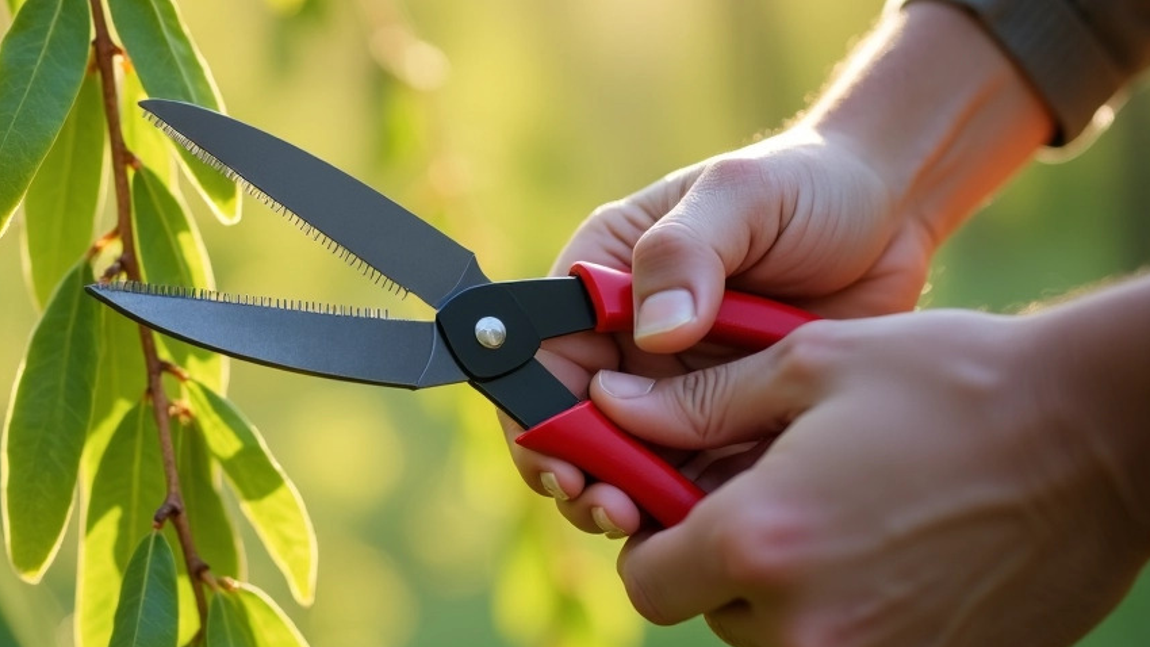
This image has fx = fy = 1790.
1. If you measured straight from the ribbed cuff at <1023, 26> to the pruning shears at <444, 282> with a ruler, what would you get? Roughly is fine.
Between the ribbed cuff at <1023, 26> and the pruning shears at <444, 282>, the distance is 9 inches.
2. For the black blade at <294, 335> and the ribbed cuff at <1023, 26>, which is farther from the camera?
In this photo, of the black blade at <294, 335> and the ribbed cuff at <1023, 26>, the more distant one is the ribbed cuff.
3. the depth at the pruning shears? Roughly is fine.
The distance between the lens and the pruning shears is 20 inches.
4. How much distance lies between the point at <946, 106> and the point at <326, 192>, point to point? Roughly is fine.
The point at <326, 192> lies at a distance from the point at <946, 106> of about 9 inches.
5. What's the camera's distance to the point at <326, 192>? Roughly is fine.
The point at <326, 192> lies at roughly 19 inches from the camera.
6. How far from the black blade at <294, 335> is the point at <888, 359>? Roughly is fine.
Measured in 3D, the distance from the point at <888, 359> to the black blade at <294, 335> is 6 inches.
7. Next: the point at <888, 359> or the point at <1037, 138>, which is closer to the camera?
Of the point at <888, 359> and the point at <1037, 138>, the lower depth value goes to the point at <888, 359>.
